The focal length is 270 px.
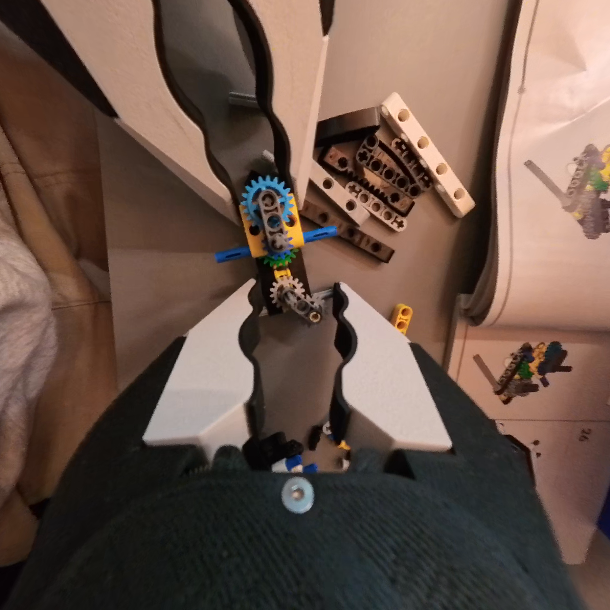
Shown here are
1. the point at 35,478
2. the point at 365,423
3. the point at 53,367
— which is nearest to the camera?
the point at 365,423

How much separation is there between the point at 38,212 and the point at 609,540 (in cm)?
45.9

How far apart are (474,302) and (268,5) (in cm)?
15.0

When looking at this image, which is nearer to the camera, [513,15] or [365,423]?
[365,423]

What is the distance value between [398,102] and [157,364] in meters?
0.154

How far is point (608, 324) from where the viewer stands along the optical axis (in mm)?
141

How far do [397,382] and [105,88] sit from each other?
0.119m

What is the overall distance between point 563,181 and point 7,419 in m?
0.327

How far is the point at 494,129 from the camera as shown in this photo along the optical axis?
0.472ft

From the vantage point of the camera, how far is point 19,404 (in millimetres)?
158

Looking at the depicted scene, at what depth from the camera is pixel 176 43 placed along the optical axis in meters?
0.129

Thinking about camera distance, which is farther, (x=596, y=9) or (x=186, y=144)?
(x=596, y=9)

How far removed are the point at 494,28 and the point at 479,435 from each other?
18.5 cm

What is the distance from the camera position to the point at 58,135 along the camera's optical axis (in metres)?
0.174

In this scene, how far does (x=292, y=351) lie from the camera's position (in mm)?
164

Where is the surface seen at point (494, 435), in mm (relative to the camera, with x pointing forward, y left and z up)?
(65, -45, -31)

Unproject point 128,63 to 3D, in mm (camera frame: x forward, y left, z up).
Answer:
(76, 49, 67)

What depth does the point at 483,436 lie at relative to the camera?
0.064 metres

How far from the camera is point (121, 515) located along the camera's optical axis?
0.155 feet

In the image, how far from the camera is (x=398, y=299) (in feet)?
0.528

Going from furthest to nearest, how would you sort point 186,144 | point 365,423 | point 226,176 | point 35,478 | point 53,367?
point 35,478 > point 53,367 > point 226,176 > point 186,144 > point 365,423

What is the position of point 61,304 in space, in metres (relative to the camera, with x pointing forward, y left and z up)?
(0.178, 0.162, 0.000)

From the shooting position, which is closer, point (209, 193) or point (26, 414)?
point (209, 193)
